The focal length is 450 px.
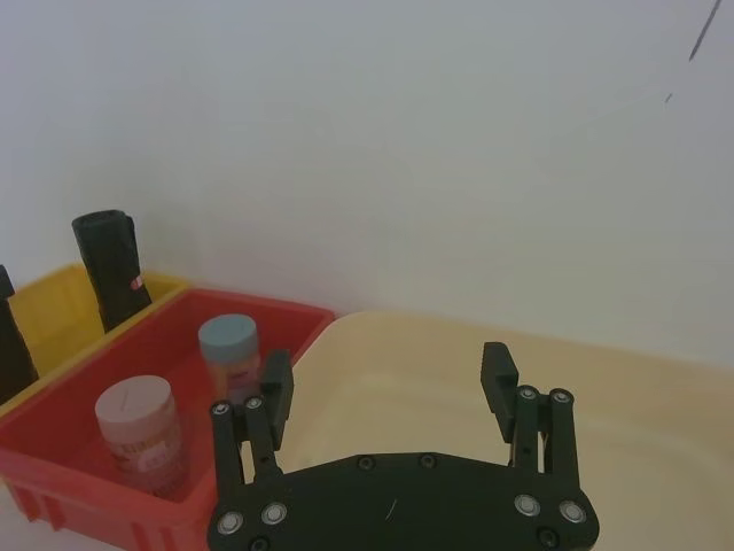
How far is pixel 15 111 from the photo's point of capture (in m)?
0.49

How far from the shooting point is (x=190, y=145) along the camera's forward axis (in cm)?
43.8

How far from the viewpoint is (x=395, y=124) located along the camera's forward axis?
365mm

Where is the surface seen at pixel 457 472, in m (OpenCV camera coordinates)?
(0.022, 0.049, 0.112)

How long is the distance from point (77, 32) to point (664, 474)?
64.2 centimetres

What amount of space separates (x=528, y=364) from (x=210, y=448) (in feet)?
0.94

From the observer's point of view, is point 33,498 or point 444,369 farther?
point 444,369

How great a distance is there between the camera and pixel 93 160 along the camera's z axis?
0.49 metres

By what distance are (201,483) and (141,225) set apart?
33.5 cm

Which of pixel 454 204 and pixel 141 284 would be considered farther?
pixel 141 284

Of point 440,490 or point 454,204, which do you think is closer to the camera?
point 440,490

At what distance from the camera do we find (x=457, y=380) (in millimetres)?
430

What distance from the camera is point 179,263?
50.8 cm

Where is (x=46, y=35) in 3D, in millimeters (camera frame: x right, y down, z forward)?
(-314, -234, 435)

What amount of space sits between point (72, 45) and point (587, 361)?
56.1cm

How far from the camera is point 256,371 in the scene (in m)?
0.40

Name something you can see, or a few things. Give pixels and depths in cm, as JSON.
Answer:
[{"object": "cream tub", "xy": [642, 403], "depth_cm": 38.1}]

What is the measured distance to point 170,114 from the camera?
431 millimetres
